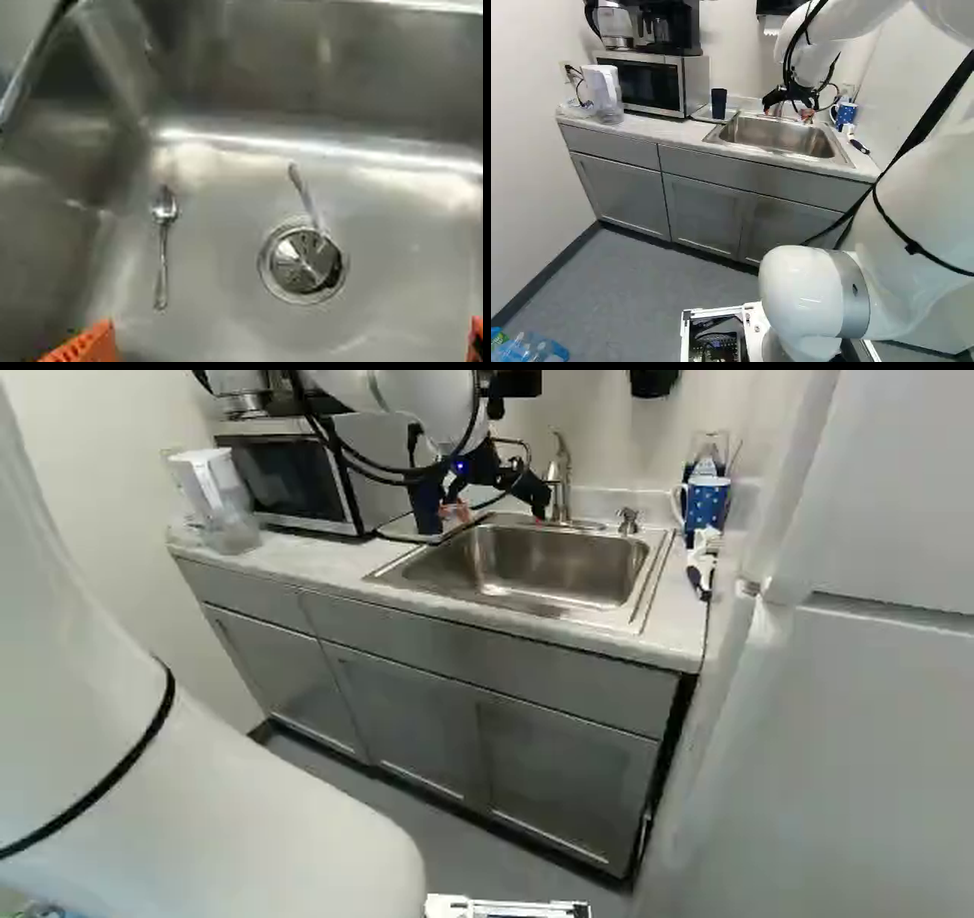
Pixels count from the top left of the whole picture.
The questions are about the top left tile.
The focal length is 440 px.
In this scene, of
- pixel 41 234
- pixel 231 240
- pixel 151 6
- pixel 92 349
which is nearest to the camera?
pixel 92 349

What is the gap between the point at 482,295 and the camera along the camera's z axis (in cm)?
49.1

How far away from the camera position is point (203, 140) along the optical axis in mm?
627

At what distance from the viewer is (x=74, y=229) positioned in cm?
51.1

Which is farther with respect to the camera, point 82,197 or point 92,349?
point 82,197

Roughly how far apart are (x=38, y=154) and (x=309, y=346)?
353mm

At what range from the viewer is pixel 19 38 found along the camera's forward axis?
0.475 metres

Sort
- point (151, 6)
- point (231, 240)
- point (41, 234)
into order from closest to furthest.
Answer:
point (41, 234), point (151, 6), point (231, 240)

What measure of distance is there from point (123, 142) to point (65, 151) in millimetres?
103

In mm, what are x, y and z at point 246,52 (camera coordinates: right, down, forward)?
(7, -144, 530)

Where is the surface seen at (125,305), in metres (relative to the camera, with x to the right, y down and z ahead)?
(-0.140, 0.153, 0.544)

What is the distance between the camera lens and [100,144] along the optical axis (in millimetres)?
549

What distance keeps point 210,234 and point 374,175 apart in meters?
0.231

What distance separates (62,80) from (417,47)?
36.6 centimetres

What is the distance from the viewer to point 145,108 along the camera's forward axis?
610 mm

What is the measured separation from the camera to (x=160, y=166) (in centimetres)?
62.0

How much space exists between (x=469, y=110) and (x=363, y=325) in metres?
0.283

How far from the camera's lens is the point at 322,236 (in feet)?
1.843

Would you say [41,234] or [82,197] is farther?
[82,197]

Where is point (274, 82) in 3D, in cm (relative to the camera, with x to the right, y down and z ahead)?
(4.0, -11.8, 55.6)

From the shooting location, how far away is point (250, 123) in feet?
2.007

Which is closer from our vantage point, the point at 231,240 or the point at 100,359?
the point at 100,359

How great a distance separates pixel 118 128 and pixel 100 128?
1.27 inches
